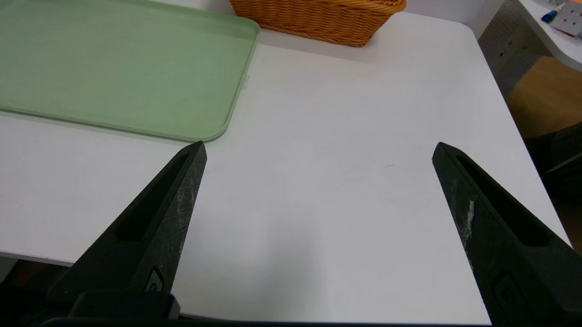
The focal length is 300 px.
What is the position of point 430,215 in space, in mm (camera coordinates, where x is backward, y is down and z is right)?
(-319, 57, 152)

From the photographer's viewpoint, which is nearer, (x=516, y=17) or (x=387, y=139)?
(x=387, y=139)

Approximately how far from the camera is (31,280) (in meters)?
0.254

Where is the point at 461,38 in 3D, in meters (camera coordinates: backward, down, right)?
(-0.559, -0.238, 0.325)

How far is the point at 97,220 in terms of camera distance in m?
0.272

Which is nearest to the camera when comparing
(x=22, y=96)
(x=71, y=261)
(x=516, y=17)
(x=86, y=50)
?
(x=71, y=261)

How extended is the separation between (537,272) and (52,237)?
0.332 meters

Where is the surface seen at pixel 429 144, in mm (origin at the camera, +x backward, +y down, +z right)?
(-381, -25, 179)

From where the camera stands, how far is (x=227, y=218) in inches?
11.36

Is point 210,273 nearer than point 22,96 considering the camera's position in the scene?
Yes

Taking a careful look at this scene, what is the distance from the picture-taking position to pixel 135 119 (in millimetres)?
342

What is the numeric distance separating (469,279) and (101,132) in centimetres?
41.3

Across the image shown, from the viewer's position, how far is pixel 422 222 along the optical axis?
1.025ft

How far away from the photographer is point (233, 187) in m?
0.310

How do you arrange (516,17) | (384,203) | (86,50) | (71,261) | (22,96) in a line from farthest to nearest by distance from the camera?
1. (516,17)
2. (86,50)
3. (22,96)
4. (384,203)
5. (71,261)

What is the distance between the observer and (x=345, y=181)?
0.331 m

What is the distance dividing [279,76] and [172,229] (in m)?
0.365

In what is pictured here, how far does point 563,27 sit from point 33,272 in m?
0.969

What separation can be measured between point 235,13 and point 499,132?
442mm

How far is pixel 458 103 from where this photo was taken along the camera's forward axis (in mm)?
439

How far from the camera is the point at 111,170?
0.303m

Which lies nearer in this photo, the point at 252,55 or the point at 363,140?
the point at 363,140

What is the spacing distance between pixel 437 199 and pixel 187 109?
1.024 ft
